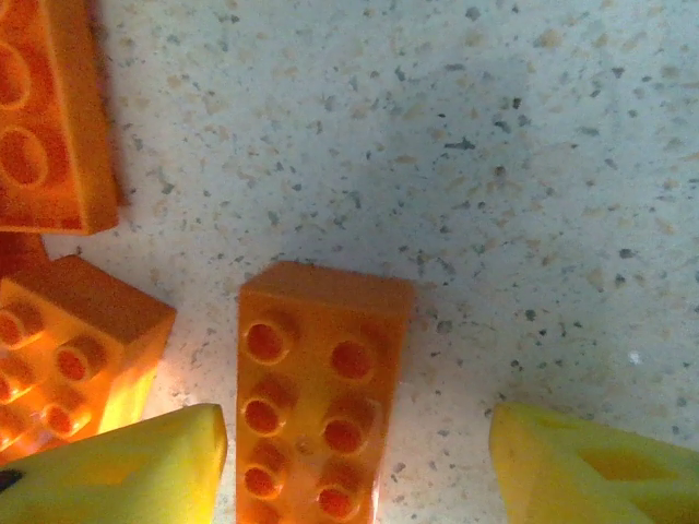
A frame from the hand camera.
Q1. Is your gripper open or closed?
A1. Your gripper is open.

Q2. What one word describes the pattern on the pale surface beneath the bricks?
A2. Speckled

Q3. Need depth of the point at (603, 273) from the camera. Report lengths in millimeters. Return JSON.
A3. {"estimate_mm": 84}

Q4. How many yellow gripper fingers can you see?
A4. Two fingers

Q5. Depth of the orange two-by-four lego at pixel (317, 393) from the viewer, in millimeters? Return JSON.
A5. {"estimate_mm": 82}

